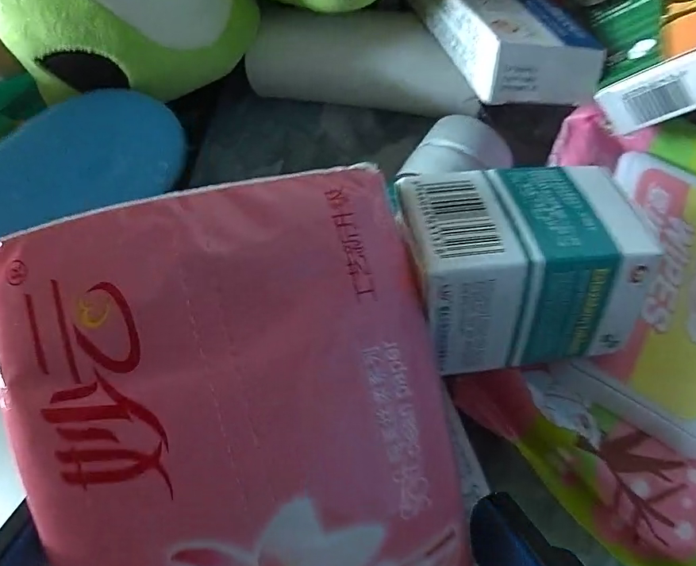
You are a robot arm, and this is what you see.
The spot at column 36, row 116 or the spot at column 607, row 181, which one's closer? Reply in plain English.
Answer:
The spot at column 607, row 181 is in front.
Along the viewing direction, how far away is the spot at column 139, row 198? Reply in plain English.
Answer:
Estimated at 0.146m.
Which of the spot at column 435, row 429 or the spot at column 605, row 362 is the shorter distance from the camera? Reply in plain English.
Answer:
The spot at column 435, row 429 is nearer the lens.
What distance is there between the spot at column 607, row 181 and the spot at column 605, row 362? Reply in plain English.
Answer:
My estimate is 0.047m.
